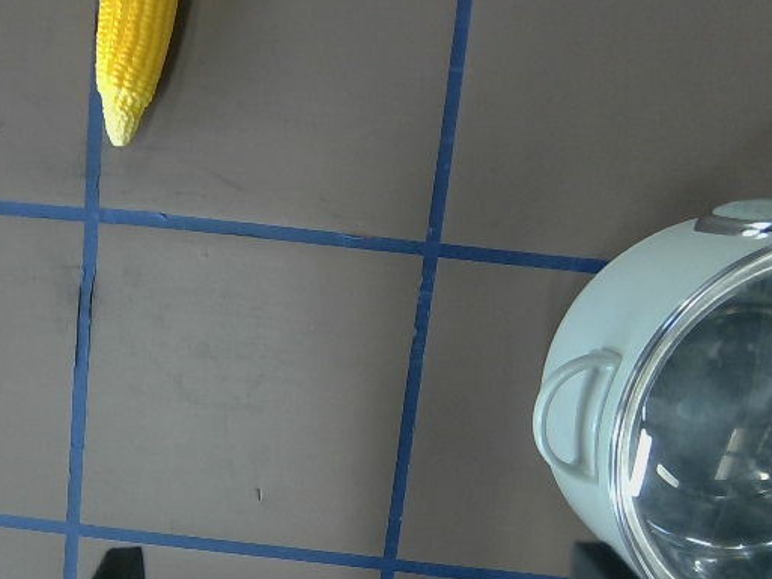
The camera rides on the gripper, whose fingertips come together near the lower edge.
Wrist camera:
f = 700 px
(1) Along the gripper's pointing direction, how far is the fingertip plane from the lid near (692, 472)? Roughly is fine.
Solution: 11 in
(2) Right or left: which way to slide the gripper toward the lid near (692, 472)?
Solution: right
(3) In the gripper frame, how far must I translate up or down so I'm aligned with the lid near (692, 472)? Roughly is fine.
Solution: down by 3 in
